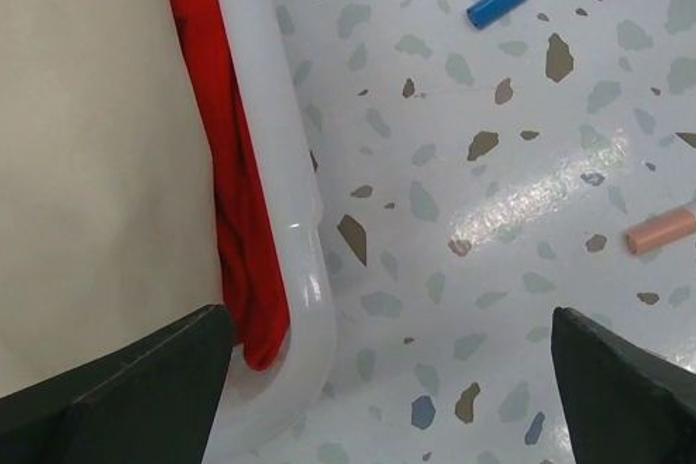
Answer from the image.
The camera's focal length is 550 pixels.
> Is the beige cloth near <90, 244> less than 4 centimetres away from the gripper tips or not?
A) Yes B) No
B
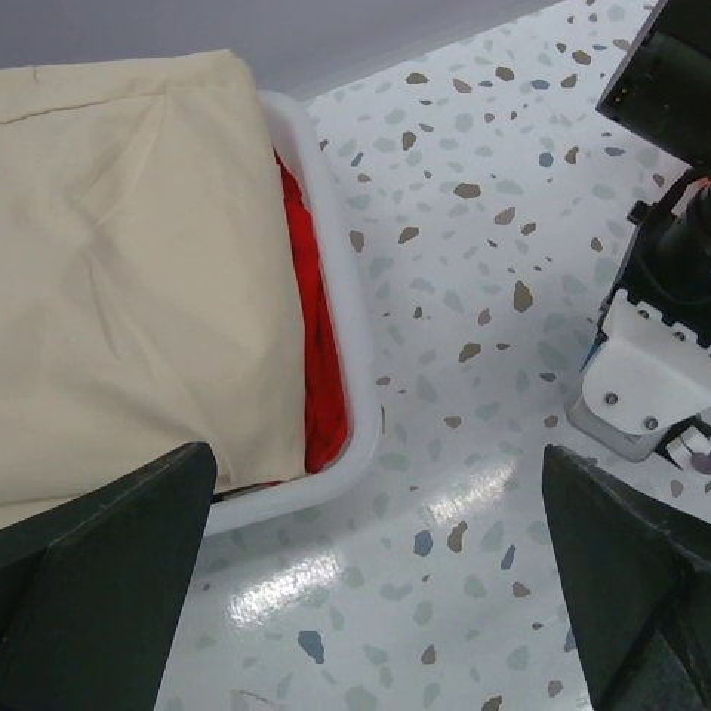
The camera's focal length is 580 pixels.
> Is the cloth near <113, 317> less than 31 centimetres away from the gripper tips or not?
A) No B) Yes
B
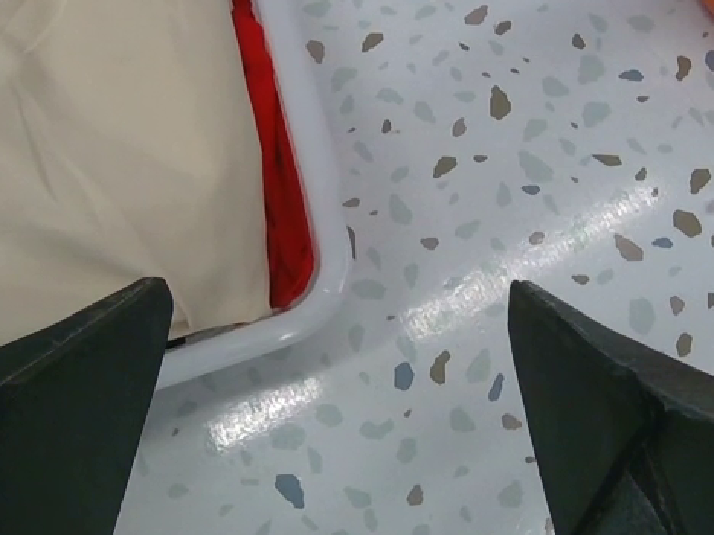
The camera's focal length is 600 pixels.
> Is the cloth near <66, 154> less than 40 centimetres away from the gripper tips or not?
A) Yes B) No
A
